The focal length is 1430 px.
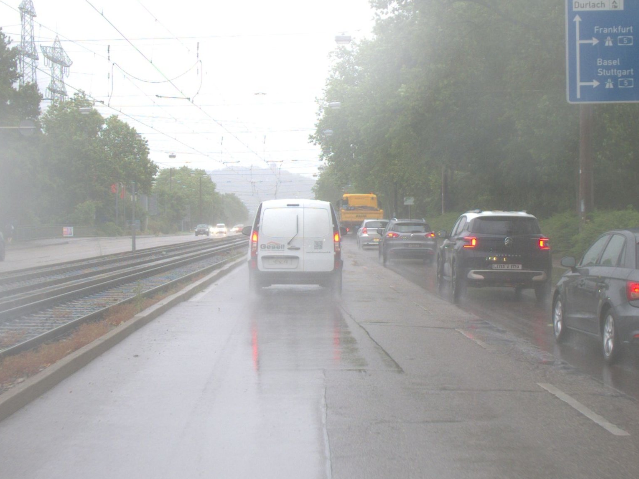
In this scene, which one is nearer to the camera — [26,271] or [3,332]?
[3,332]

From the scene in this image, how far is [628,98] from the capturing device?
39011 mm

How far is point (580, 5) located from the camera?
39159 mm

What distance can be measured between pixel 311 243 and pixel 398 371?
1169 centimetres

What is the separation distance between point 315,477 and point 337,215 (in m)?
17.5

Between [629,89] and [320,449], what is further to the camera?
[629,89]

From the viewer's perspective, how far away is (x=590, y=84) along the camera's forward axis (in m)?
39.1

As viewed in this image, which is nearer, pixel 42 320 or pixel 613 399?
pixel 613 399

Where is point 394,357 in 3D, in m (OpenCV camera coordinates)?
(0.81, 1.27, 15.52)

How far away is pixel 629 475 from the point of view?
8695 millimetres

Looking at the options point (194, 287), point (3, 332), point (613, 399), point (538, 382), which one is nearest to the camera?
point (613, 399)

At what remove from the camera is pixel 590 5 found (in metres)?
39.1

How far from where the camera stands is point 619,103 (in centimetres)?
3903

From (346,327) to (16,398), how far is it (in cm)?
1369

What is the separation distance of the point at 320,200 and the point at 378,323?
573 cm

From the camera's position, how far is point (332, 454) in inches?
362

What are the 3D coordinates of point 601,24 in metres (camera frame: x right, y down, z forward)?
(7.69, -5.83, 39.09)

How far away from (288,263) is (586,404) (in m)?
14.0

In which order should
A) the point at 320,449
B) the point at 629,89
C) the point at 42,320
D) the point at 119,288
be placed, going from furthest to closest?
the point at 629,89 → the point at 119,288 → the point at 42,320 → the point at 320,449

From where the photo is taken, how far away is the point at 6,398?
39.6ft

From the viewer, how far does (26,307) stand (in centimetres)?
2595

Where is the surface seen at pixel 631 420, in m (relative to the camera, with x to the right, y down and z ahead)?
(2.38, 1.37, 10.97)

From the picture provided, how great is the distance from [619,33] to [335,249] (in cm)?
1674
